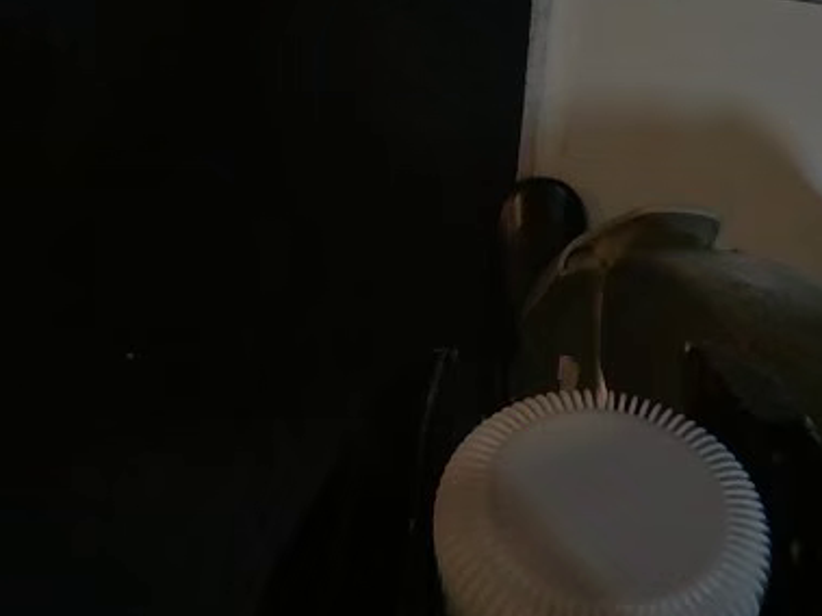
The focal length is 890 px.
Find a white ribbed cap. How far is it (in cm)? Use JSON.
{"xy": [601, 530], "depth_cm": 7.1}
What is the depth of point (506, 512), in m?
0.072
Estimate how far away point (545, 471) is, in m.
0.076
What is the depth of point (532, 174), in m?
0.568
